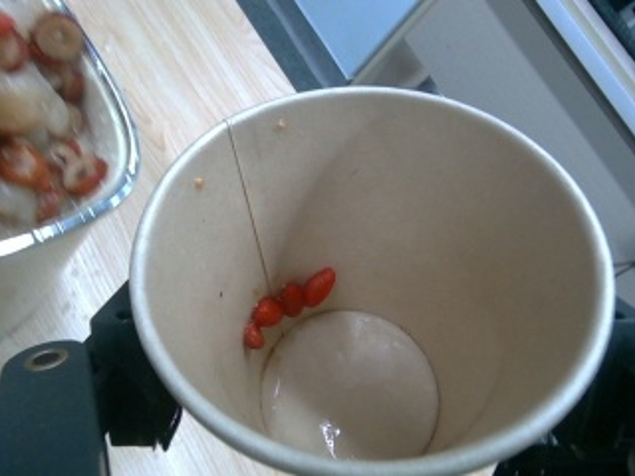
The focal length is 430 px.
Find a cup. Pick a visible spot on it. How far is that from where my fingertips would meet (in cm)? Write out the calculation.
Where the fingertips would meet: pixel (344, 263), depth ≈ 11.2 cm
Cup: pixel (372, 272), depth ≈ 13.8 cm
Forward = object depth - fingertip depth = 13.8 - 11.2 = 2.6 cm
Right of the fingertips ≈ 1.1 cm
Down from the fingertips ≈ 0.5 cm
Straight-line distance = sqrt(forward^2 + right^2 + down^2) = sqrt(2.6^2 + 1.1^2 + 0.5^2) = 2.9 cm
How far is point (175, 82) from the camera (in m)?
0.376
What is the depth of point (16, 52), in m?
0.139
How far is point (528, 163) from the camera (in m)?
0.082
